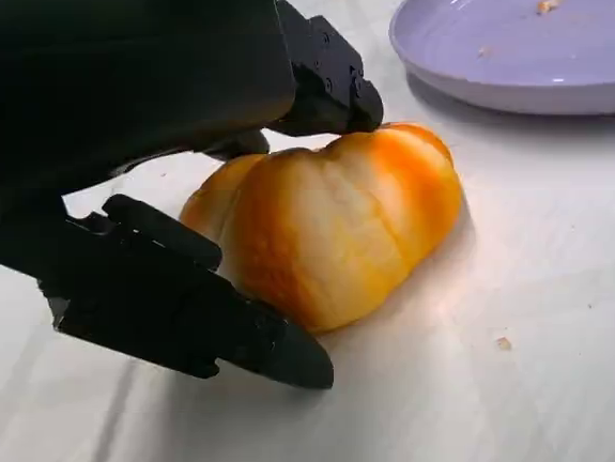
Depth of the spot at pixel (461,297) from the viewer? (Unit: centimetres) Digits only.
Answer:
13.6
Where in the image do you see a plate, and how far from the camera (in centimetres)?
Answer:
(510,62), 21.6 centimetres
